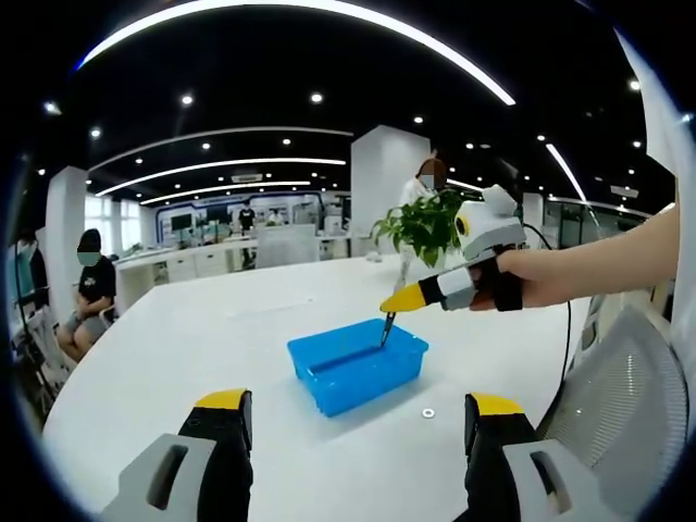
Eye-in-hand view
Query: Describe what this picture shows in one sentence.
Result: In a large office, a hand-held gripper with yellow tips reaches into a blue bin on a white table, with a plant and a few people in the background.
Query: From the camera, how far is the loose washer near [427, 413]?
Result: 239 mm
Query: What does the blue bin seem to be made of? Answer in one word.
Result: Plastic
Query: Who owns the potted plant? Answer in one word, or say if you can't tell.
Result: Unknown
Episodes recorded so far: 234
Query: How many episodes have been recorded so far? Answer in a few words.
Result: 234 episodes
